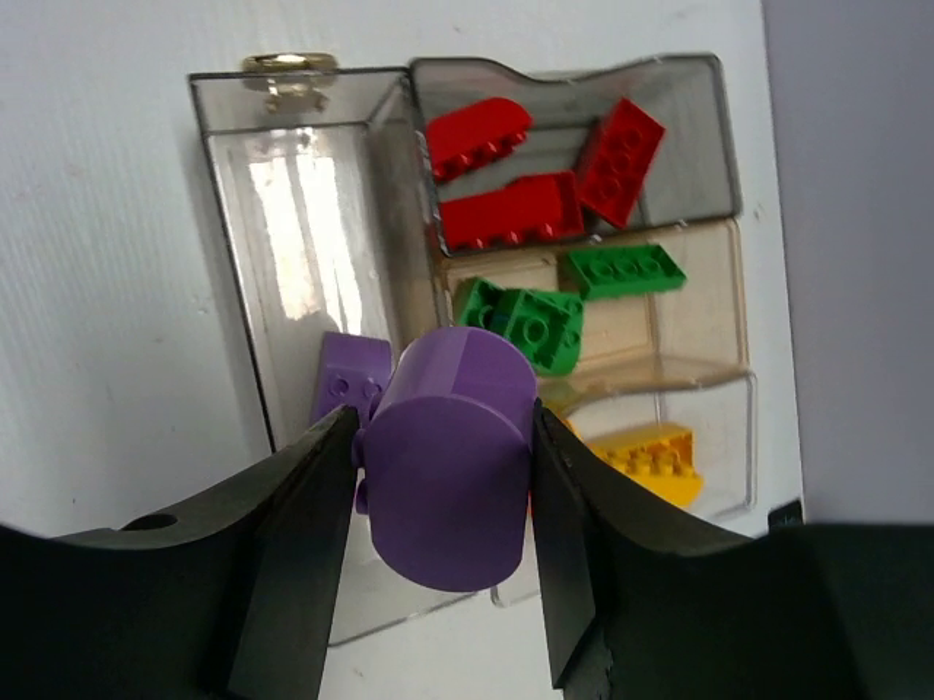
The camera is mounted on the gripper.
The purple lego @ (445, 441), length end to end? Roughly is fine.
7 centimetres
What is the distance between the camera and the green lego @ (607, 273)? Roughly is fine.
31 centimetres
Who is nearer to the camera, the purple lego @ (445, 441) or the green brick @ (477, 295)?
The purple lego
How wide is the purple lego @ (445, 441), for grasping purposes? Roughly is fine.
4 centimetres
